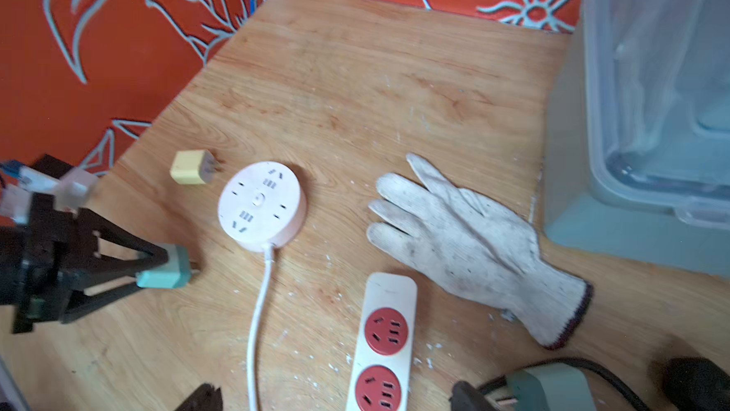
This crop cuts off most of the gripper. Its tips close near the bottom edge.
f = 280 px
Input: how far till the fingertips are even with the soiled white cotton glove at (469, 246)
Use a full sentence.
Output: The forward distance from the fingertips along the gripper's axis to the soiled white cotton glove at (469, 246) is 171 mm.
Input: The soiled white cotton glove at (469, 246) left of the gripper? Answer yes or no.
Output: No.
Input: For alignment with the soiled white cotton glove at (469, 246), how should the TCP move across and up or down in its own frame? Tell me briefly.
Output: You'd move 126 mm right and 35 mm down.
